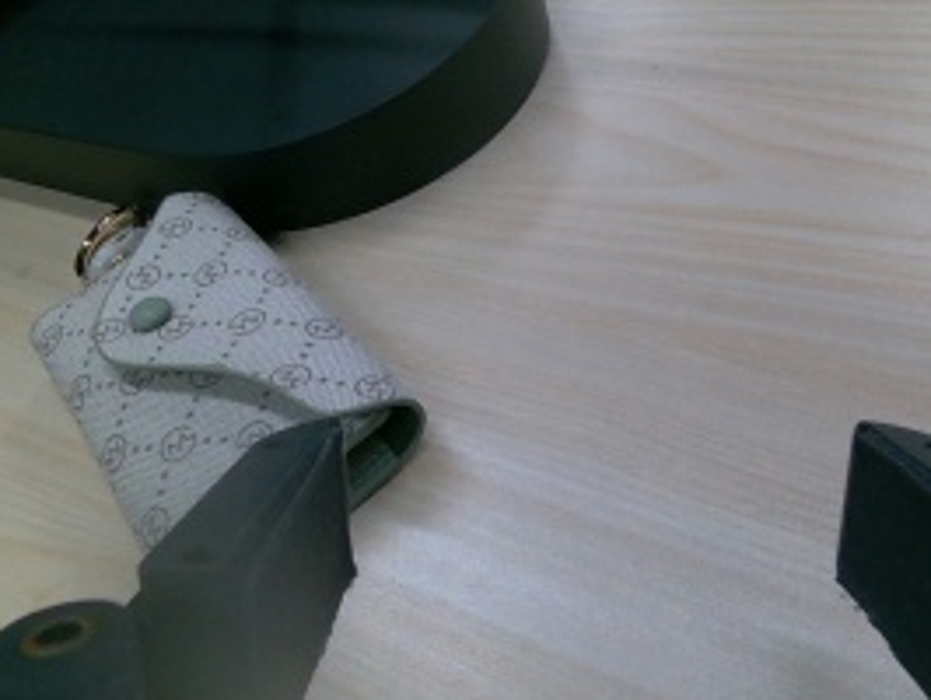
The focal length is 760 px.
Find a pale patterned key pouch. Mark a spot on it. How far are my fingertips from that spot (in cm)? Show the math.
Where the fingertips would meet: at (587, 463), depth ≈ 11.2 cm
Pale patterned key pouch: at (201, 358), depth ≈ 16.8 cm
Ahead = object depth − fingertip depth = 16.8 − 11.2 = 5.6 cm
Right of the fingertips ≈ -8.1 cm
Down from the fingertips ≈ -2.0 cm
Straight-line distance = √(ahead² + right² + down²) = √(5.6² + (-8.1)² + (-2.0)²) = 10.0 cm
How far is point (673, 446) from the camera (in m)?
0.164
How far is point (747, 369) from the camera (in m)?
0.170
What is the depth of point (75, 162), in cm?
24.2
